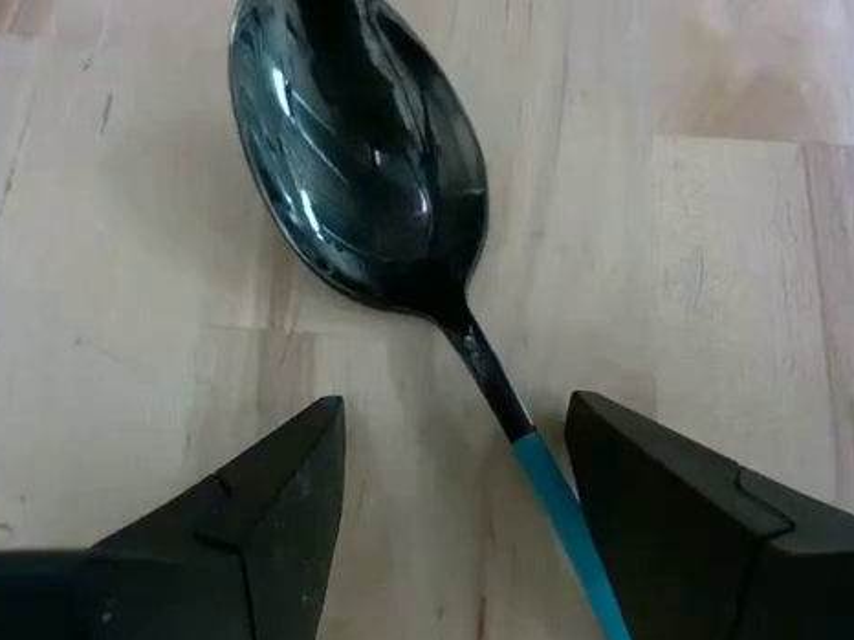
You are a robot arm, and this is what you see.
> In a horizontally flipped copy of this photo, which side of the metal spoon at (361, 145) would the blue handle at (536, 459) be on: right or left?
left
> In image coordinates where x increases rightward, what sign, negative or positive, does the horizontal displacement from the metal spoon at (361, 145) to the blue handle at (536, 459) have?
positive
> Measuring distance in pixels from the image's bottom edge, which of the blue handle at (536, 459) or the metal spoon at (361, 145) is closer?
the blue handle
